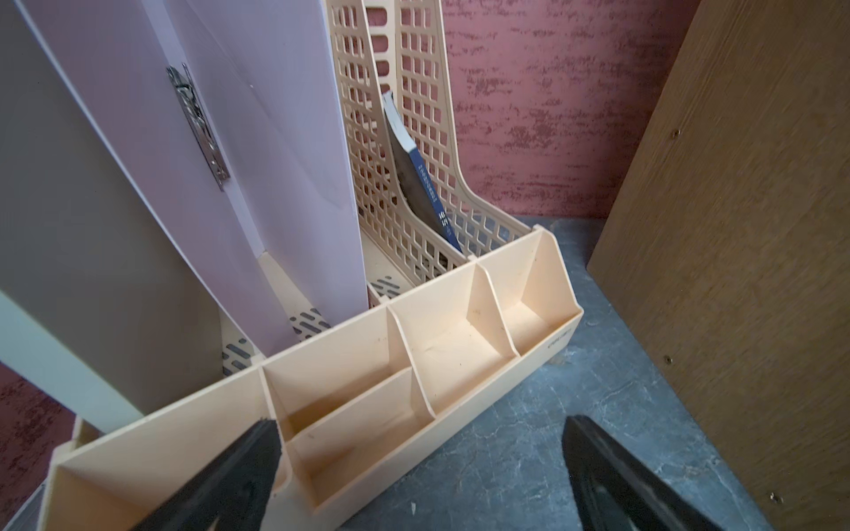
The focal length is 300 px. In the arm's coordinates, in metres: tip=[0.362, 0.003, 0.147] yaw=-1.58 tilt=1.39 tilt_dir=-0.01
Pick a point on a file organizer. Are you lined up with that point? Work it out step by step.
File organizer: at (460, 414)
Going straight down, the gripper lands: below the image
Error right in the image ≈ 0.029 m
Error up in the image ≈ 0.059 m
Image right, in the arm's axes = (cos(yaw), sin(yaw)) = (cos(-1.58), sin(-1.58)) = (-0.009, -1.000)
Image up, in the arm's axes = (-sin(yaw), cos(yaw)) = (1.000, -0.009)
Move = error right × image right + error up × image up = 0.029 × (-0.009, -1.000) + 0.059 × (1.000, -0.009) = (0.059, -0.030) m
Goal = tip + move = (0.362, 0.003) + (0.059, -0.030) = (0.421, -0.027) m
Distance to move = √(0.059² + (-0.030)²) = 0.066 m
Lined up (within 0.02 m)? 0.066 ≥ 0.02, so no
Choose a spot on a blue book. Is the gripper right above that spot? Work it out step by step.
Blue book: at (423, 183)
Going straight down, the gripper lands: below the image
Error right in the image ≈ 0.001 m
Error up in the image ≈ 0.167 m
Image right, in the arm's axes = (cos(yaw), sin(yaw)) = (cos(-1.58), sin(-1.58)) = (-0.009, -1.000)
Image up, in the arm's axes = (-sin(yaw), cos(yaw)) = (1.000, -0.009)
Move = error right × image right + error up × image up = 0.001 × (-0.009, -1.000) + 0.167 × (1.000, -0.009) = (0.167, -0.003) m
Goal = tip + move = (0.362, 0.003) + (0.167, -0.003) = (0.529, 0.000) m
Distance to move = √(0.167² + (-0.003)²) = 0.167 m
Lined up (within 0.02 m)? 0.167 ≥ 0.02, so no
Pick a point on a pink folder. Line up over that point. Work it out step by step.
Pink folder: at (276, 160)
Going straight down, the gripper lands: below the image
Error right in the image ≈ -0.110 m
Error up in the image ≈ 0.177 m
Image right, in the arm's axes = (cos(yaw), sin(yaw)) = (cos(-1.58), sin(-1.58)) = (-0.009, -1.000)
Image up, in the arm's axes = (-sin(yaw), cos(yaw)) = (1.000, -0.009)
Move = error right × image right + error up × image up = -0.110 × (-0.009, -1.000) + 0.177 × (1.000, -0.009) = (0.178, 0.108) m
Goal = tip + move = (0.362, 0.003) + (0.178, 0.108) = (0.540, 0.111) m
Distance to move = √(0.178² + 0.108²) = 0.208 m
Lined up to begin with (within 0.02 m)? 0.208 ≥ 0.02, so no
